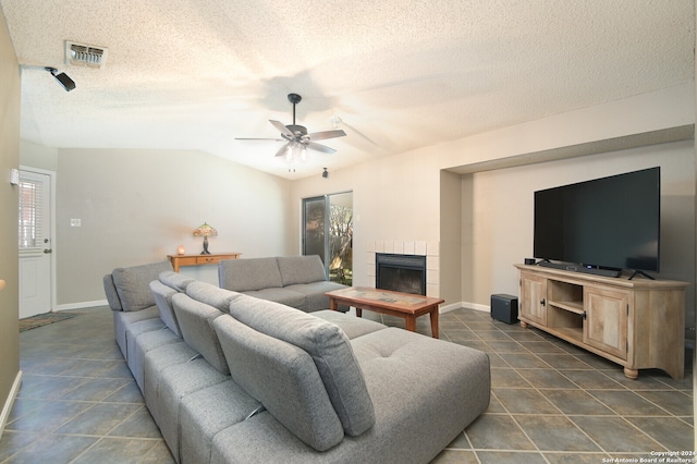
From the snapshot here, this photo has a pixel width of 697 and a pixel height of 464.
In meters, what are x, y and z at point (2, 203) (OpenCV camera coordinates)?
(-2.22, -0.19, 1.90)

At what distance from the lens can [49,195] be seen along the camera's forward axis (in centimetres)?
437

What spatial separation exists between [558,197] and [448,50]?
2.17 meters

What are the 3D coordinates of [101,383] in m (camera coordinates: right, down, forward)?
(-1.90, 1.17, 2.27)

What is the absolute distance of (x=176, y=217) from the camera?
5.43m

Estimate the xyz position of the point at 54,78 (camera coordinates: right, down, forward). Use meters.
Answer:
(-2.61, -1.36, 2.63)

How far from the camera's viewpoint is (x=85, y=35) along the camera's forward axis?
2.09 metres

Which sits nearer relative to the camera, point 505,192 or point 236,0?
point 236,0

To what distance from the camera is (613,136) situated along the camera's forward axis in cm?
284

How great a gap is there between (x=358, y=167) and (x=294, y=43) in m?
3.33

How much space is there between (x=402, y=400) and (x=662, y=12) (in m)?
2.79

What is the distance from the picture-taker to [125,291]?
2740mm

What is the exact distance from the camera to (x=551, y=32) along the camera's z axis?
204cm

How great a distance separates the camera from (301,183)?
684cm

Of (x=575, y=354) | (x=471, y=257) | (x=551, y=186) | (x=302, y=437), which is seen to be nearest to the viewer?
(x=302, y=437)

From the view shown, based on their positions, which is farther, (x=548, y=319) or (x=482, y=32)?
(x=548, y=319)

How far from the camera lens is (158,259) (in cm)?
525

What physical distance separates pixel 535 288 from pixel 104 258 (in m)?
6.26

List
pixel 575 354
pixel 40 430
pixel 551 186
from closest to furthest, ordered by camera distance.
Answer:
1. pixel 40 430
2. pixel 575 354
3. pixel 551 186

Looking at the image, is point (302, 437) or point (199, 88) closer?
point (302, 437)

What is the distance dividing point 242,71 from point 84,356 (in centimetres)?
302

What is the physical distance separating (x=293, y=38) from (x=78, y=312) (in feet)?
16.0

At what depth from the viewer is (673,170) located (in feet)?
9.67
